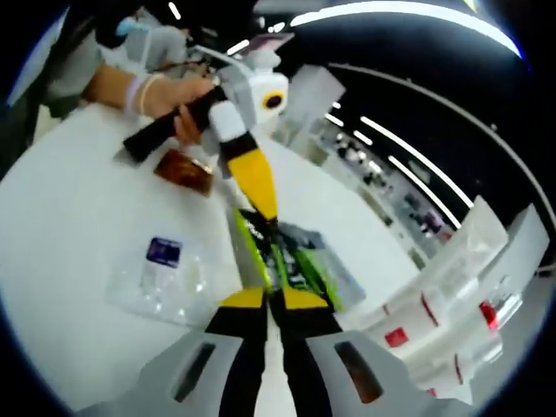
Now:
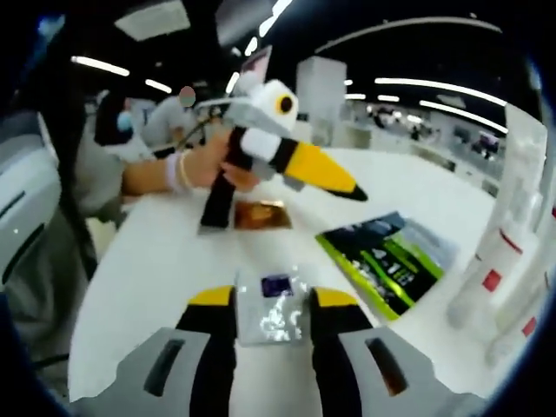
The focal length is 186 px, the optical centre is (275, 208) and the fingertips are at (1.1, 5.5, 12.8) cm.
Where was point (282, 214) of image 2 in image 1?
[205, 180]
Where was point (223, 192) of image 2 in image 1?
[161, 131]
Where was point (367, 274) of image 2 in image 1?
[270, 268]
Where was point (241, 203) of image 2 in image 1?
[175, 153]
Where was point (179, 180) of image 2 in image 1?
[135, 101]
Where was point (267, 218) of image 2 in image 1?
[189, 176]
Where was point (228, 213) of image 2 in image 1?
[150, 151]
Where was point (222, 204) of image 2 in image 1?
[152, 141]
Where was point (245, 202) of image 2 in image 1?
[178, 153]
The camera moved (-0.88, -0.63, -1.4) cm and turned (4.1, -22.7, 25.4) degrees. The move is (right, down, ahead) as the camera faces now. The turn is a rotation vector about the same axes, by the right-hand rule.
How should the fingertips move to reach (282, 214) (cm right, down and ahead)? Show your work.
Match in image 1: (205, 180)
Lens distortion: small
With the camera's turn undone = (205, 180) rotated by (-4.1, 22.7, -25.4) degrees = (278, 209)
Shift in y = 209 - 214 = -5 px, too small to triangulate
Depth by eye ≈ 22.2 cm
Right of the camera = (x - centre x) × depth / focal length = (282 - 275) × 22.2 / 186 = 0.8 cm
Down from the camera = (y - centre y) × depth / focal length = (214 - 208) × 22.2 / 186 = 0.7 cm
From the fingertips = (right, down, depth) - fingertips = (0.8, 0.7, 22.2) - (1.1, 5.5, 12.8) = (-0.3, -4.8, 9.4) cm
Would closing now pinch that exact spot? no
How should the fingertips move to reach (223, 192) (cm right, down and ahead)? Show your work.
Match in image 1: (161, 131)
Lens distortion: too large to triangulate
Depth by eye ≈ 19.9 cm
Right of the camera ≈ -5.7 cm
Down from the camera ≈ -1.8 cm
From the fingertips = (right, down, depth) - fingertips = (-5.7, -1.8, 19.9) - (1.1, 5.5, 12.8) = (-6.8, -7.3, 7.1) cm
Would closing now pinch that exact spot? no
